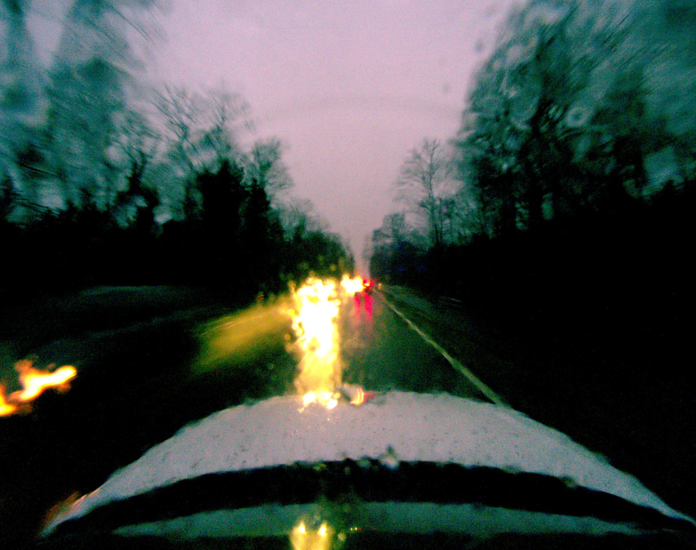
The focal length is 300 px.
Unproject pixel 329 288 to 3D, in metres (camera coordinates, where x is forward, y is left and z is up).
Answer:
(25.13, 1.51, -1.12)

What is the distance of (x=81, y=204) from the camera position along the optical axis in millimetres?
17475

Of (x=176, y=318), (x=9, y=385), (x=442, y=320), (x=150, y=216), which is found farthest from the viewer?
(x=150, y=216)

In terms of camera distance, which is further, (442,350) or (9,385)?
(442,350)

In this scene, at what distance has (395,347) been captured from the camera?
6446mm

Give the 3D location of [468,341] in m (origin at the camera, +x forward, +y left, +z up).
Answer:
(7.53, -3.09, -1.67)

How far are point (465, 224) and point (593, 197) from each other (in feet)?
35.9

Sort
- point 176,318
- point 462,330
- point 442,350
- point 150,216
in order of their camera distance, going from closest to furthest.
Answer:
point 176,318 → point 442,350 → point 462,330 → point 150,216

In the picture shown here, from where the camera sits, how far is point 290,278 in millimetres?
49010

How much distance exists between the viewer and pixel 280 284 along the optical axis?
1508 inches

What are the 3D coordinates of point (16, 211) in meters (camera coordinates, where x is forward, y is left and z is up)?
(14.57, 15.38, 2.88)

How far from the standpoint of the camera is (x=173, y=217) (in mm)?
23664

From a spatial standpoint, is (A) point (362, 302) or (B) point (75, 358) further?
(A) point (362, 302)

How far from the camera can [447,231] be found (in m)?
36.7

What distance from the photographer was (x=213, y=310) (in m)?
6.04

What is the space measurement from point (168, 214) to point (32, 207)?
8.88 meters

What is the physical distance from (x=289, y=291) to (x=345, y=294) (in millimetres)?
14868

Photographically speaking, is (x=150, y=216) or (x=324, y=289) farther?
(x=150, y=216)

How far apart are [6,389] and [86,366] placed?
25.3 inches

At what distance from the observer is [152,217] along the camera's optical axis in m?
33.4

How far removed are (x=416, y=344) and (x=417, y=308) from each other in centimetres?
899

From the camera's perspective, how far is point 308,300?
24.9 meters

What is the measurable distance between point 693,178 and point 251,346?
14.9 metres
